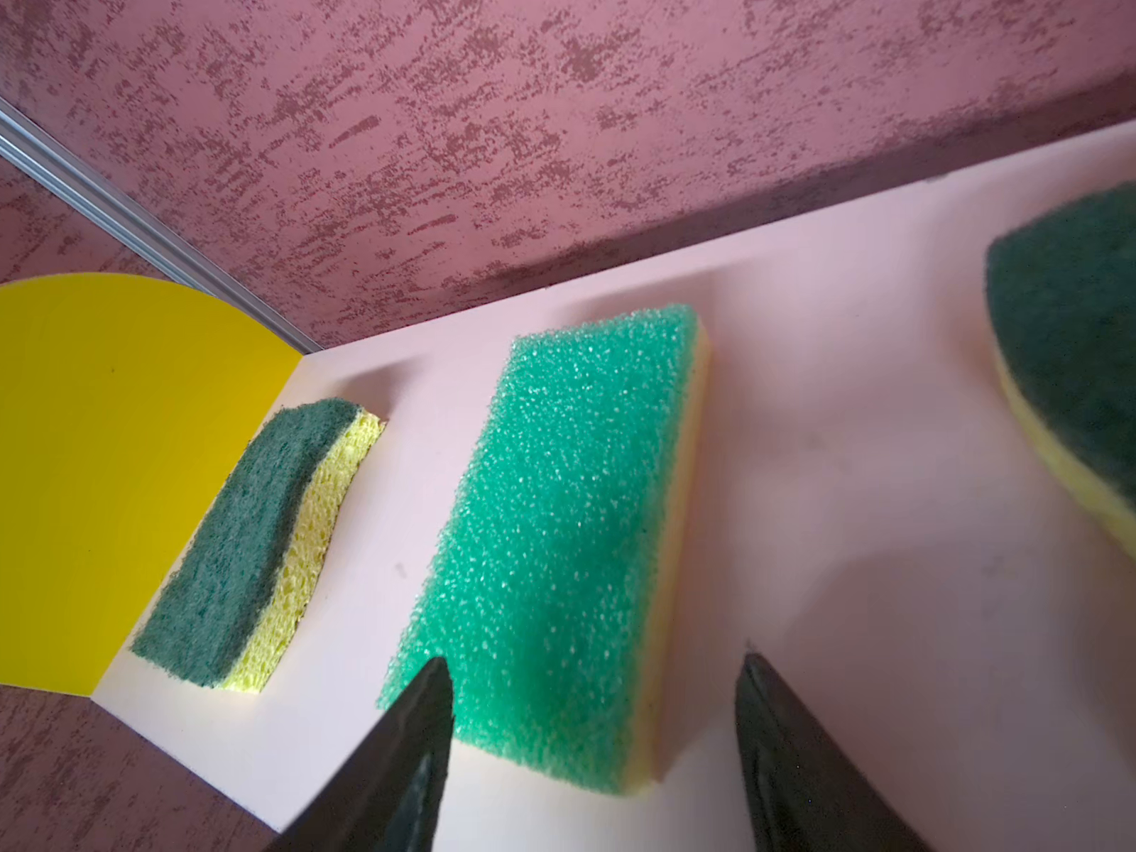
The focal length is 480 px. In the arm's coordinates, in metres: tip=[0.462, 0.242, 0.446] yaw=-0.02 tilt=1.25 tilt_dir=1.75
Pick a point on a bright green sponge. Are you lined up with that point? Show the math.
Bright green sponge: at (545, 598)
Spot straight below the gripper: (588, 692)
Error right in the picture ≈ -0.010 m
Error up in the picture ≈ 0.020 m
Picture right, in the arm's axes = (cos(yaw), sin(yaw)) = (cos(-0.02), sin(-0.02)) = (1.000, -0.020)
Picture up, in the arm's axes = (-sin(yaw), cos(yaw)) = (0.020, 1.000)
Move = error right × picture right + error up × picture up = -0.010 × (1.000, -0.020) + 0.020 × (0.020, 1.000) = (-0.010, 0.020) m
Goal = tip + move = (0.462, 0.242) + (-0.010, 0.020) = (0.452, 0.262) m
Length of the move = √((-0.010)² + 0.020²) = 0.022 m
Lined up (within 0.02 m)? 0.022 ≥ 0.02, so no
